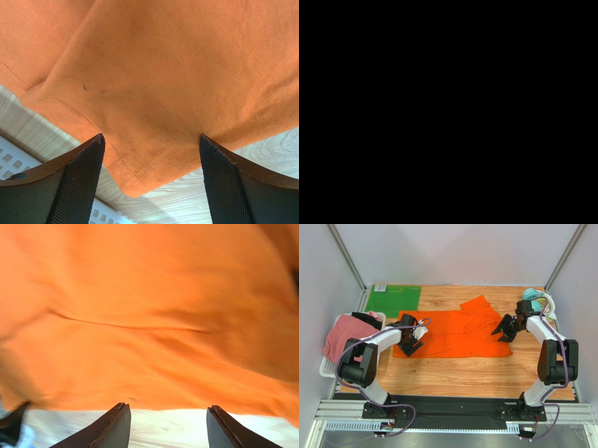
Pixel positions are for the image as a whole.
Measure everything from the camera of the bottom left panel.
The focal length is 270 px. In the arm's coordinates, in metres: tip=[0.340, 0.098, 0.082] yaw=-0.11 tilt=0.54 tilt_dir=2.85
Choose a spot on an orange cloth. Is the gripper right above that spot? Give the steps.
Orange cloth: at (155, 319)
Going straight down, the gripper lands at: (213, 345)
Gap right in the image ≈ -0.047 m
Gap up in the image ≈ 0.004 m
Image right, in the arm's axes = (cos(yaw), sin(yaw)) = (cos(-0.11), sin(-0.11)) = (0.994, -0.110)
Image up, in the arm's axes = (-sin(yaw), cos(yaw)) = (0.110, 0.994)
Move = gap right × image right + gap up × image up = -0.047 × (0.994, -0.110) + 0.004 × (0.110, 0.994) = (-0.046, 0.009) m
Goal = tip + move = (0.340, 0.098) + (-0.046, 0.009) = (0.294, 0.107) m
Distance to move = √((-0.046)² + 0.009²) = 0.047 m
Lined up (within 0.02 m)? 0.047 ≥ 0.02, so no
